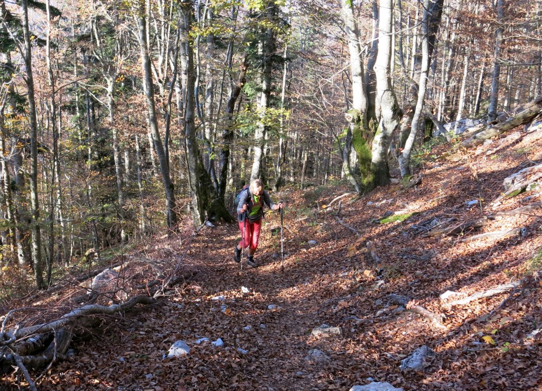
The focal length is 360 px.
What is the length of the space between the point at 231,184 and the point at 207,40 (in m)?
14.8

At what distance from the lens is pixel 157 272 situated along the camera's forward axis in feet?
21.3

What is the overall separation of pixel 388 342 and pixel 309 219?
8.12 meters

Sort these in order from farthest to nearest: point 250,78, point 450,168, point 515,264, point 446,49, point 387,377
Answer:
1. point 446,49
2. point 250,78
3. point 450,168
4. point 515,264
5. point 387,377

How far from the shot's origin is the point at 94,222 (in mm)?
17516

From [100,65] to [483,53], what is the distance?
21.2 m

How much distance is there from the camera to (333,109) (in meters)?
17.7

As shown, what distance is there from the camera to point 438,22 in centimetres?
1191

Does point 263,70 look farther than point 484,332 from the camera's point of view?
Yes

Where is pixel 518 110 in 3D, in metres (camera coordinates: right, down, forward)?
(9.31, -3.21, 13.37)

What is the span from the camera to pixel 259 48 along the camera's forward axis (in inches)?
659

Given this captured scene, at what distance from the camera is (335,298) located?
6660 mm

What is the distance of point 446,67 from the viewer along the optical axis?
77.0 feet

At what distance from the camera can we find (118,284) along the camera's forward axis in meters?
5.54

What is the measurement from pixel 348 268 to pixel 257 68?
11.5m

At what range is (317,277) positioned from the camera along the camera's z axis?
308 inches

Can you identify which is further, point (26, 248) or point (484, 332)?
point (26, 248)

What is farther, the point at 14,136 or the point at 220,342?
the point at 14,136

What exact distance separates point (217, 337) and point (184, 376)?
3.55 ft

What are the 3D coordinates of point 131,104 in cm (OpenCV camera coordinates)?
(-774, -504, 1970)

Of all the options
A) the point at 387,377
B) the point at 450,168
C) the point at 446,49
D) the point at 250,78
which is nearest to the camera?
the point at 387,377

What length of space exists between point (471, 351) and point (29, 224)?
1193cm

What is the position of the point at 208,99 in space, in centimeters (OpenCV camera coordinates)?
(-310, -477, 1766)
